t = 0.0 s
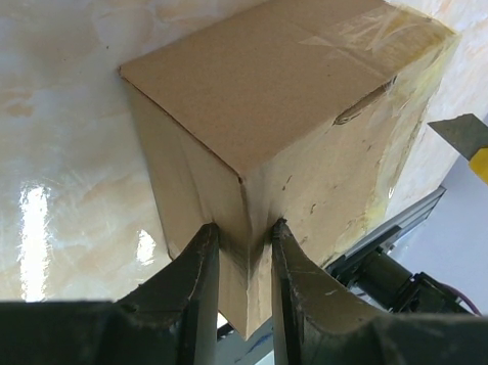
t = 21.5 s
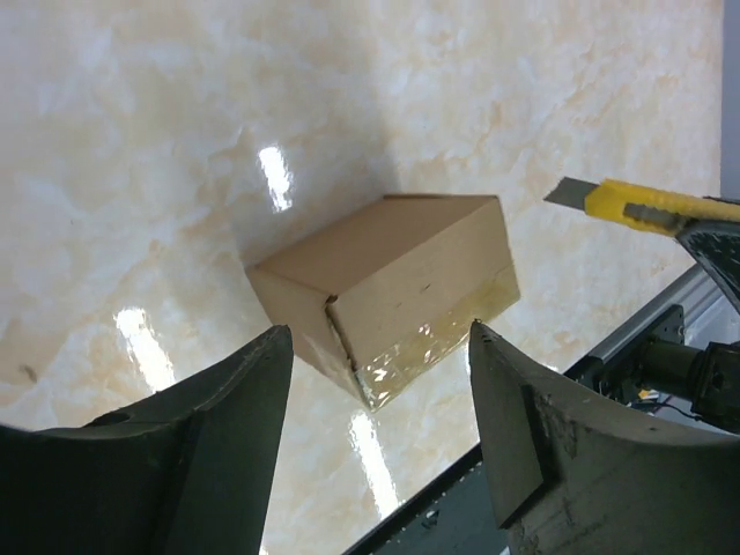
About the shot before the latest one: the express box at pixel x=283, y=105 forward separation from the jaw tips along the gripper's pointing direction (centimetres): 1
